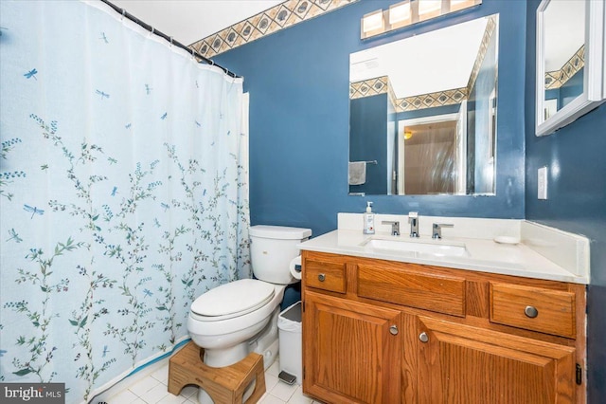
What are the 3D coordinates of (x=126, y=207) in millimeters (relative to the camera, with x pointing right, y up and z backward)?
(-898, -26, -1244)

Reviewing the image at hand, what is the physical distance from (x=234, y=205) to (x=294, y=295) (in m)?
0.79

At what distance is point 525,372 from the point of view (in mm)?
745

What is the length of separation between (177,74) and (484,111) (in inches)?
67.4

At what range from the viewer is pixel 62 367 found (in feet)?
3.40

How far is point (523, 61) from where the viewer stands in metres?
1.14

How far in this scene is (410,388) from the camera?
3.01ft

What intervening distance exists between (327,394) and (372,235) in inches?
30.4

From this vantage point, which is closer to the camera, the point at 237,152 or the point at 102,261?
the point at 102,261

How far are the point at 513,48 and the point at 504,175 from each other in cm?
59

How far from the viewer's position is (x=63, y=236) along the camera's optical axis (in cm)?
103

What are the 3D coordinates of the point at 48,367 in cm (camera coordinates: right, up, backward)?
(-104, -68, -100)

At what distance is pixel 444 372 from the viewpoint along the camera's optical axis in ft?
2.82

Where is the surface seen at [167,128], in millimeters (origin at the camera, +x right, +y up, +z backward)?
(-787, 425, -1417)

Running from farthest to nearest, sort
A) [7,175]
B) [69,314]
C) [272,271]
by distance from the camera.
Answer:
[272,271] → [69,314] → [7,175]

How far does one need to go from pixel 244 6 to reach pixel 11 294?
200cm

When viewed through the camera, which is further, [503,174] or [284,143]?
[284,143]

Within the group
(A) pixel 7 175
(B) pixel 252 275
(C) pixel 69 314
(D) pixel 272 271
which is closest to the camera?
(A) pixel 7 175

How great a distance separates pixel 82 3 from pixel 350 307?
5.71 ft

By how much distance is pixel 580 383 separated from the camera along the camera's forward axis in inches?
27.1

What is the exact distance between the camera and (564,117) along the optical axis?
2.40ft

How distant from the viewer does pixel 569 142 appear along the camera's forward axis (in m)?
0.76

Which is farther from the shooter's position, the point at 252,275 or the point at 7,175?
the point at 252,275
